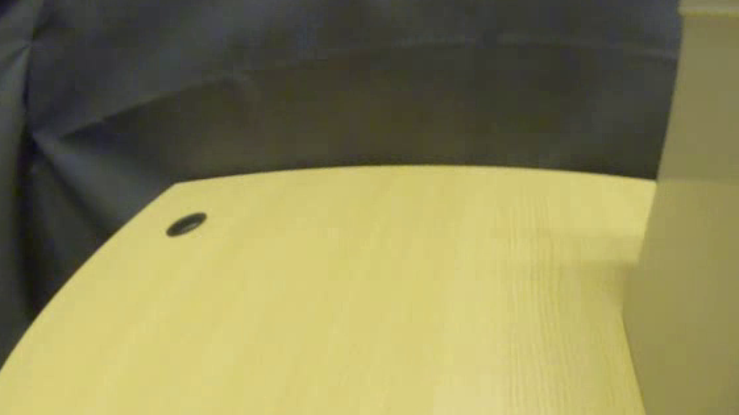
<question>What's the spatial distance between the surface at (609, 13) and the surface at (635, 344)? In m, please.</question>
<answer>0.409 metres</answer>
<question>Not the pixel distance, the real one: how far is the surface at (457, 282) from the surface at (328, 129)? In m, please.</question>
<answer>0.330 metres</answer>
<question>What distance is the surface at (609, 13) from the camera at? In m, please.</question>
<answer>0.384 metres</answer>
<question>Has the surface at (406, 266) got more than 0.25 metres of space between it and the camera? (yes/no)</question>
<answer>yes</answer>
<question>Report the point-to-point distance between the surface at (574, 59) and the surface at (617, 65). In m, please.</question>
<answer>0.049 metres</answer>
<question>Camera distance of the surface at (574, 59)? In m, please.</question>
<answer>0.428 metres</answer>
